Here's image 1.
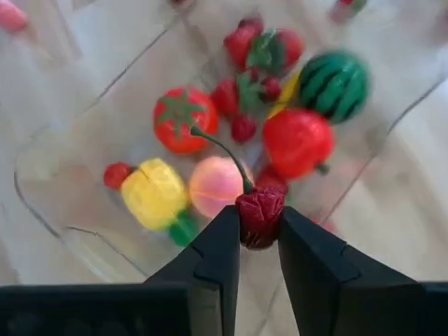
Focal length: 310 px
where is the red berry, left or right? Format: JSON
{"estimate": "left"}
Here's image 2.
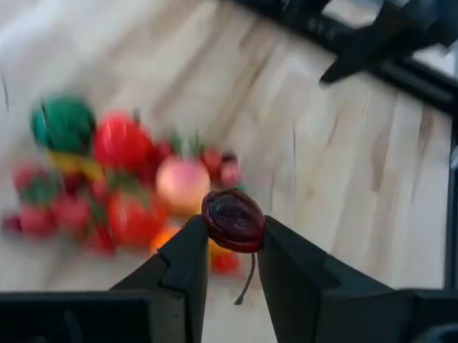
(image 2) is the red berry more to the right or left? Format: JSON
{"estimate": "left"}
